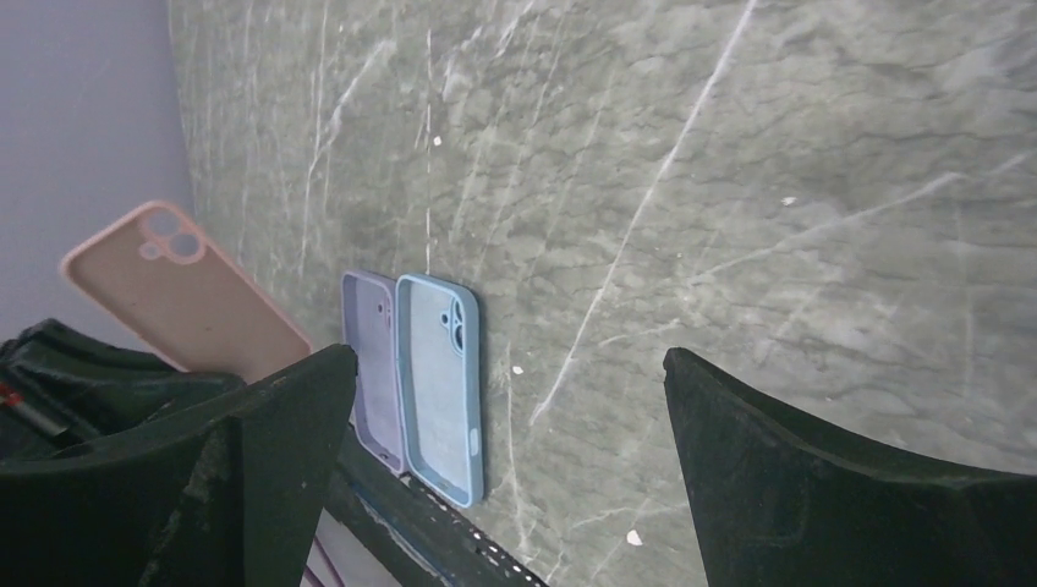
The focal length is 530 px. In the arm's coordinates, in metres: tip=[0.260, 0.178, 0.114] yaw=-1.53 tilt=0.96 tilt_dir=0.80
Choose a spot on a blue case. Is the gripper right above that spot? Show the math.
Blue case: pixel (437, 308)
Going straight down, the gripper lands at: (689, 294)
Offset right in the image ~ -0.172 m
Offset up in the image ~ -0.037 m
Image right, in the arm's axes = (cos(yaw), sin(yaw)) = (cos(-1.53), sin(-1.53)) = (0.041, -0.999)
Image up, in the arm's axes = (-sin(yaw), cos(yaw)) = (0.999, 0.041)
Move = offset right * image right + offset up * image up = -0.172 * (0.041, -0.999) + (-0.037) * (0.999, 0.041) = (-0.044, 0.170) m
New position = tip + move = (0.260, 0.178) + (-0.044, 0.170) = (0.216, 0.348) m
Distance to move = sqrt((-0.044)**2 + 0.170**2) = 0.176 m
Lined up (within 0.02 m)? 0.176 >= 0.02, so no
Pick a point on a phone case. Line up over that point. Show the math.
Phone case: pixel (149, 268)
Going straight down, the gripper lands at: (689, 294)
Offset right in the image ~ -0.297 m
Offset up in the image ~ -0.010 m (measured in the arm's xy plane; from this camera angle, the point appears above the landing spot)
Image right, in the arm's axes = (cos(yaw), sin(yaw)) = (cos(-1.53), sin(-1.53)) = (0.041, -0.999)
Image up, in the arm's axes = (-sin(yaw), cos(yaw)) = (0.999, 0.041)
Move = offset right * image right + offset up * image up = -0.297 * (0.041, -0.999) + (-0.010) * (0.999, 0.041) = (-0.022, 0.296) m
New position = tip + move = (0.260, 0.178) + (-0.022, 0.296) = (0.238, 0.474) m
Distance to move = sqrt((-0.022)**2 + 0.296**2) = 0.297 m
Lined up to begin with (within 0.02 m)? 0.297 >= 0.02, so no
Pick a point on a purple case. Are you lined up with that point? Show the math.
Purple case: pixel (368, 290)
Going straight down, the gripper lands at: (689, 294)
Offset right in the image ~ -0.258 m
Offset up in the image ~ -0.040 m
Image right, in the arm's axes = (cos(yaw), sin(yaw)) = (cos(-1.53), sin(-1.53)) = (0.041, -0.999)
Image up, in the arm's axes = (-sin(yaw), cos(yaw)) = (0.999, 0.041)
Move = offset right * image right + offset up * image up = -0.258 * (0.041, -0.999) + (-0.040) * (0.999, 0.041) = (-0.051, 0.256) m
New position = tip + move = (0.260, 0.178) + (-0.051, 0.256) = (0.209, 0.434) m
Distance to move = sqrt((-0.051)**2 + 0.256**2) = 0.261 m
Lined up (within 0.02 m)? 0.261 >= 0.02, so no
